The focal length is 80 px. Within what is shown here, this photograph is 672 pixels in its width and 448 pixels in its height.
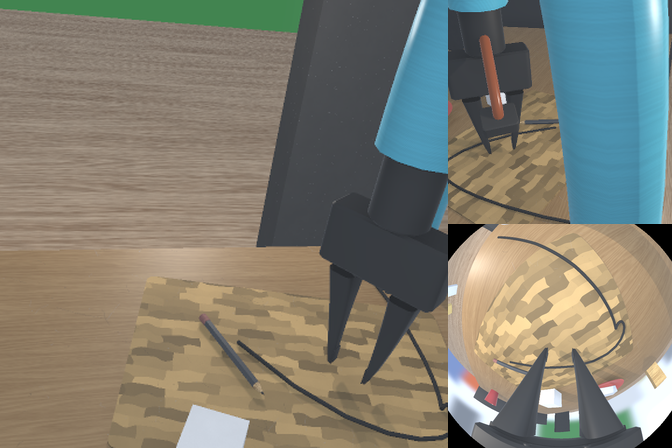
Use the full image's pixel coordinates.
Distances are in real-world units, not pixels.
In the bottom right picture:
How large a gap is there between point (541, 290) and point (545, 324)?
0.047m

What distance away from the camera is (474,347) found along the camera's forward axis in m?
0.148

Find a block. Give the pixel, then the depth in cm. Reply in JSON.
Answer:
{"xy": [550, 398], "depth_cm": 18.8}

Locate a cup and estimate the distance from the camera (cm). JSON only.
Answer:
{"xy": [492, 397], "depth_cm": 26.9}

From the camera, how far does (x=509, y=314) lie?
0.108m

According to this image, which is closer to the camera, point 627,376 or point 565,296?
point 565,296

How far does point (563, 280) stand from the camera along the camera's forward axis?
0.286ft

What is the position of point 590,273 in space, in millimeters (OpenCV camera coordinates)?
(40, -79, 81)

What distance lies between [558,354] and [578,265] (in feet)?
0.463

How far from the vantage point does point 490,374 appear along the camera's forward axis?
0.692 feet

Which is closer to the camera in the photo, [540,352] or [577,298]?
[577,298]

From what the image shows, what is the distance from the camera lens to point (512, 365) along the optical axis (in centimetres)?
16.6

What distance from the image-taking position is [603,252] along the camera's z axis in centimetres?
6.3

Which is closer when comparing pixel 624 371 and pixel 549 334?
pixel 549 334

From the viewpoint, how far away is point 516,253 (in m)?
0.064

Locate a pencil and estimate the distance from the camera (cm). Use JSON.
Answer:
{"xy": [510, 366], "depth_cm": 16.0}

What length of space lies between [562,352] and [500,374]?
21.3 centimetres

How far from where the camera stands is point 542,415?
1.800 feet

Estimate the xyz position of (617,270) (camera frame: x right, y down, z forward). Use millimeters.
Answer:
(84, -96, 74)

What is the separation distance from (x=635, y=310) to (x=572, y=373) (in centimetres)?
18.4
